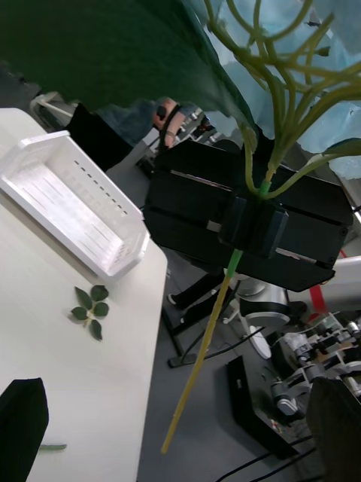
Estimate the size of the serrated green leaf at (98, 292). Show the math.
True size ~ 3.7 cm
Edges: (96, 285), (101, 300)
Apparent size = sqrt((101 - 96)**2 + (300 - 285)**2) = 16 px
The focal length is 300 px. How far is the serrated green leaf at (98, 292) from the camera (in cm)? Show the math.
Distance = focal length * true size / apparent size = 300 * 3.7 / 16 = 69.4 cm
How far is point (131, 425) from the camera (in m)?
0.54
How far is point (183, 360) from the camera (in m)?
2.18
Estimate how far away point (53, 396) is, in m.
0.45
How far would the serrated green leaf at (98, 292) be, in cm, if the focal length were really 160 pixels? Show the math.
Distance = focal length * true size / apparent size = 160 * 3.7 / 16 = 37.0 cm
